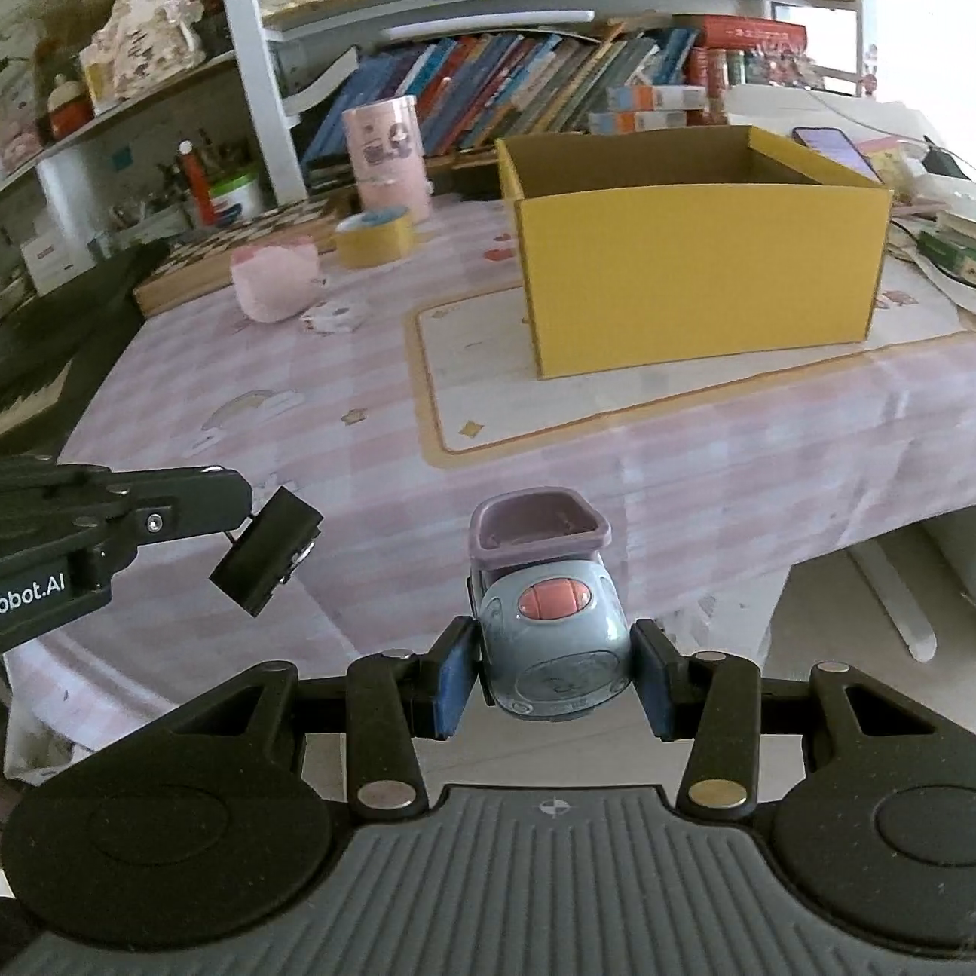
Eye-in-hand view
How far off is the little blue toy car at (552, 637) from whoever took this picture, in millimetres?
116 millimetres.
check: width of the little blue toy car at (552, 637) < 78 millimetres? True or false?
True.
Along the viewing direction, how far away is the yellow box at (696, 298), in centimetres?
31.2 centimetres.
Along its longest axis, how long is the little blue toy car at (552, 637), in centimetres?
5.7 centimetres.
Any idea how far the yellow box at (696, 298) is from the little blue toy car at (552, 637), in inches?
10.3 inches.
